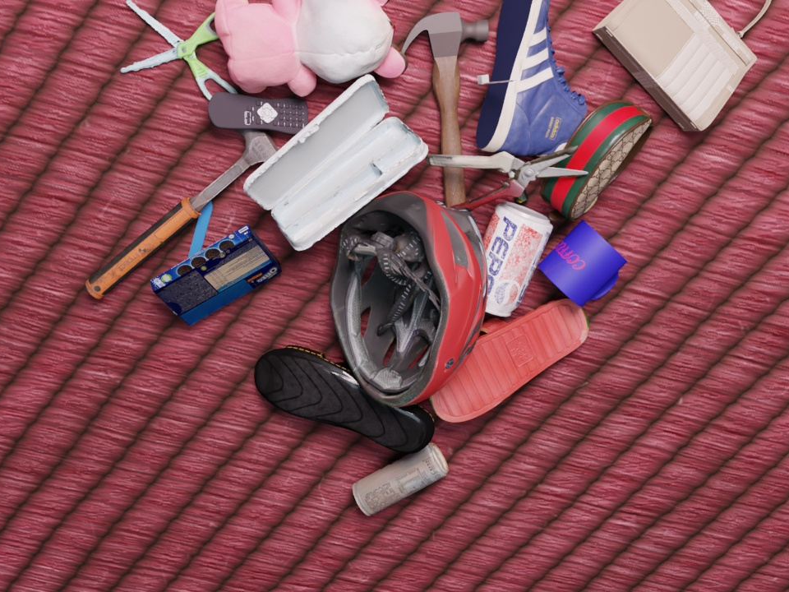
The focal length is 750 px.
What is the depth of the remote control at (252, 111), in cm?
93.5
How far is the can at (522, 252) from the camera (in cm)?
98.7
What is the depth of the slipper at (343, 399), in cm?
104.7
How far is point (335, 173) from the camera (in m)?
0.848
